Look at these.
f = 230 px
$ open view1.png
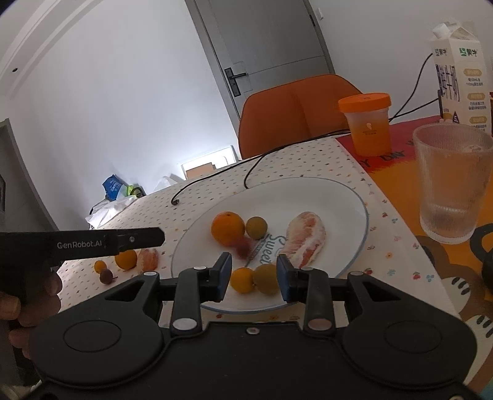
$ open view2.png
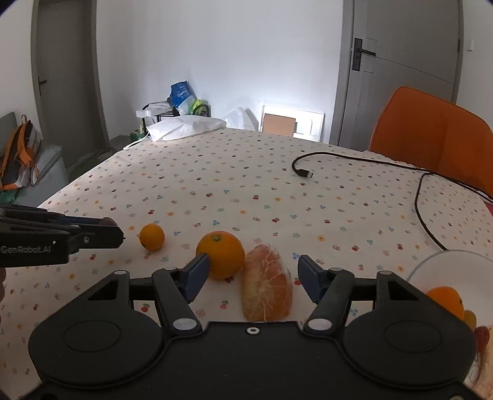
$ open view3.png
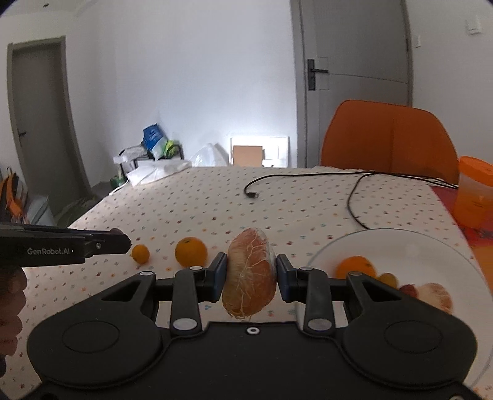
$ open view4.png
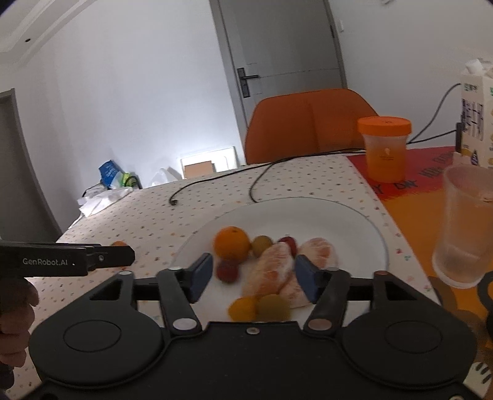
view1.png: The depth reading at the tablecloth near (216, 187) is 0.5 m.
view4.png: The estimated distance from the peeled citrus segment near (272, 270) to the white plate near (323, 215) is 0.1 m.
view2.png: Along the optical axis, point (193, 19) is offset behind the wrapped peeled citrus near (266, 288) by 1.2 m.
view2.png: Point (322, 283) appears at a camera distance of 0.1 m.
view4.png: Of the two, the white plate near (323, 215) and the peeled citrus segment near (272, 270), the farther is the white plate.
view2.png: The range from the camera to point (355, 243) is 0.2 m.
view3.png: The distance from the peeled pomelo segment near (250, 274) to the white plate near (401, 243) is 0.2 m.
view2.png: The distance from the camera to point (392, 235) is 0.2 m.
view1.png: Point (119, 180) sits 1.9 m from the camera.
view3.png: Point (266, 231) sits 0.3 m from the camera.
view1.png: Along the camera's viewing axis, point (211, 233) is 0.3 m out.
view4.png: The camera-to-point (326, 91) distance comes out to 0.7 m.
